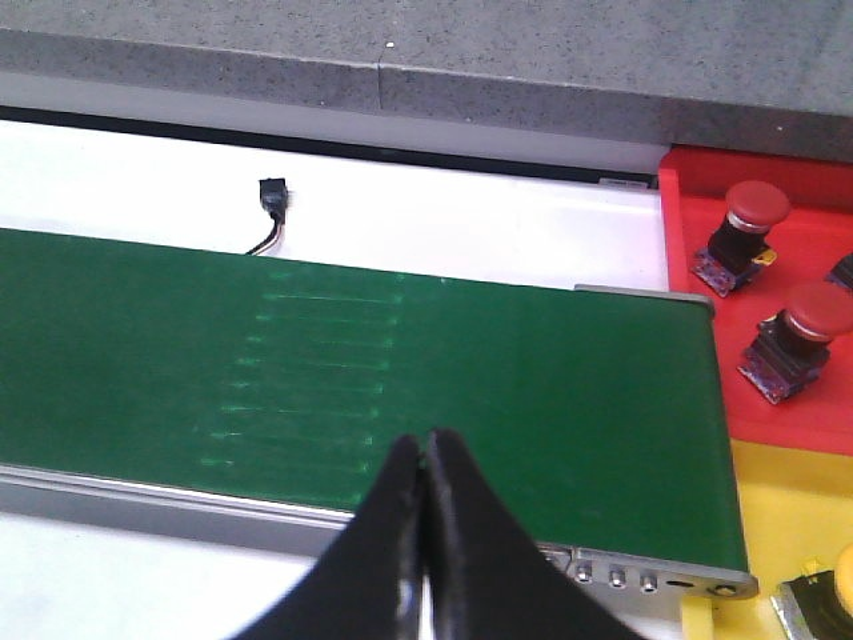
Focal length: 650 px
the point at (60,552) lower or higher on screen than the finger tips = lower
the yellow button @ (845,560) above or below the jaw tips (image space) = below
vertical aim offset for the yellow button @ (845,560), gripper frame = down 129 mm
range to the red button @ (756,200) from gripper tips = 370 mm
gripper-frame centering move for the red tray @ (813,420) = right 231 mm, then down 135 mm
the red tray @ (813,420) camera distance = 400 mm
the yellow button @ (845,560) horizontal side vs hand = right
